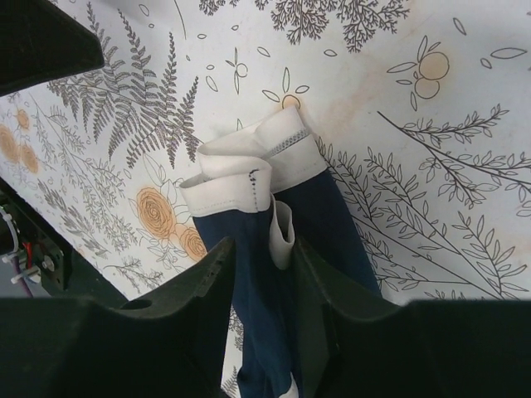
I'm aiming for the navy fabric at pixel x=323, y=221: left or right from here?
Right.
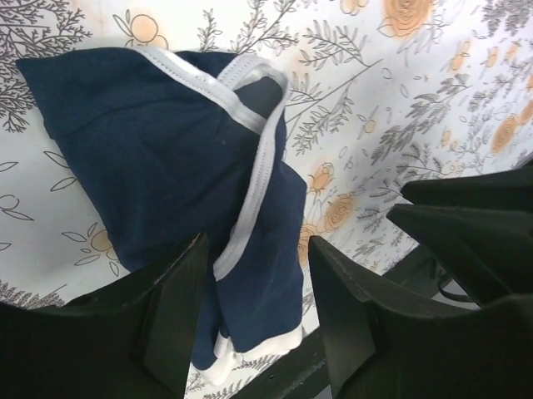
I'm aiming for the navy fabric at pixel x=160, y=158: left or right from here?
Left.
